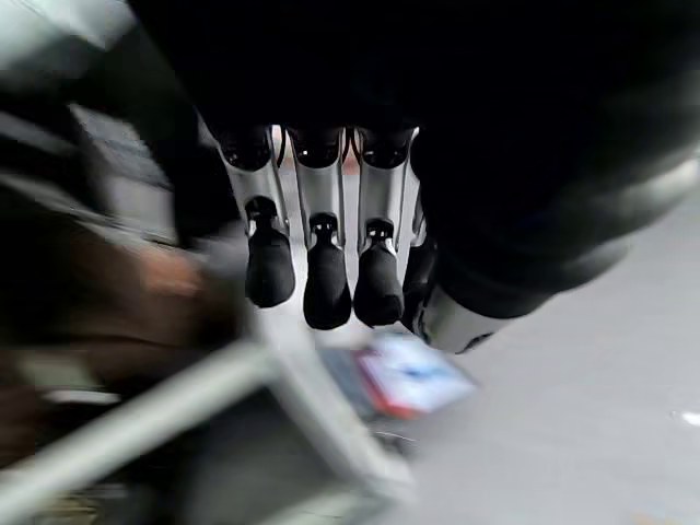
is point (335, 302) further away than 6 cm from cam yes
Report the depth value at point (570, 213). 6.4 cm
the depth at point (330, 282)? 12.7 cm
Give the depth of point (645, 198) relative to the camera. 6.4 cm
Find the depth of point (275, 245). 13.1 cm
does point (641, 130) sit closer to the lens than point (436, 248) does yes
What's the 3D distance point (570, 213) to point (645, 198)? 1.4 cm
